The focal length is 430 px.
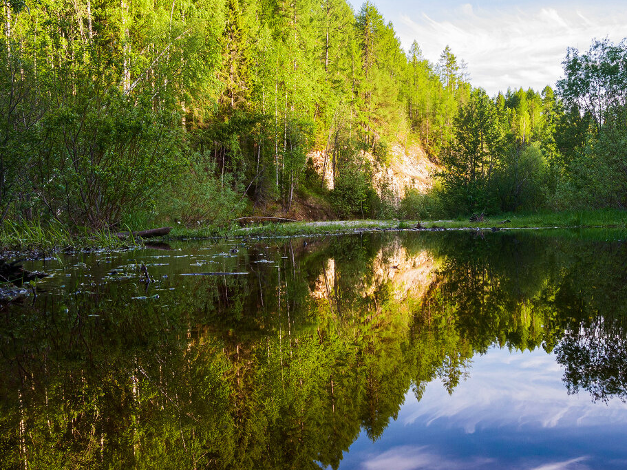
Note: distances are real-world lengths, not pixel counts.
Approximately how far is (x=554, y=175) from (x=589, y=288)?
3362 centimetres

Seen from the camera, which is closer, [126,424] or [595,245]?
[126,424]

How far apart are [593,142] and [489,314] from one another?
28.4 meters

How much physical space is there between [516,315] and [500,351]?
113 centimetres

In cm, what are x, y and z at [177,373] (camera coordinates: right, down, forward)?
(-88, 90, 278)

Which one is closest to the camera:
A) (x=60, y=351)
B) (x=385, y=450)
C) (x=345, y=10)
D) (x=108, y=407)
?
(x=385, y=450)

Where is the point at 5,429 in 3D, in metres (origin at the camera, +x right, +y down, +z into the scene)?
(-1.47, 0.93, 2.10)

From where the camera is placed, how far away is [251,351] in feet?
10.5

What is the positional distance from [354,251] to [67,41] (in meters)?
9.92

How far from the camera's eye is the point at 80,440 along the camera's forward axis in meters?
2.01

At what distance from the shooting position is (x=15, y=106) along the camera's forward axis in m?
9.85

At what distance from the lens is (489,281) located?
20.3ft

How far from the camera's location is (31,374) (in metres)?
2.85

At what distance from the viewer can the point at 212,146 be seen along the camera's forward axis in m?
28.3

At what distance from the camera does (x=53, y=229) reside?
11.4 meters

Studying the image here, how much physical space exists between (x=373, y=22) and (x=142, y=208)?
152ft

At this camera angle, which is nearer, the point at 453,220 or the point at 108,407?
the point at 108,407

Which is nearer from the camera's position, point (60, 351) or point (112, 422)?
point (112, 422)

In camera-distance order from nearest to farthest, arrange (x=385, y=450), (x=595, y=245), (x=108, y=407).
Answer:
(x=385, y=450) < (x=108, y=407) < (x=595, y=245)

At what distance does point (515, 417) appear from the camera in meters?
2.10

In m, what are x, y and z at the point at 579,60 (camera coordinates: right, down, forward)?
(23.48, -15.41, 37.01)

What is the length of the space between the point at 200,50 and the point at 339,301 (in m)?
20.1

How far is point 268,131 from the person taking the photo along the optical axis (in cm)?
3075
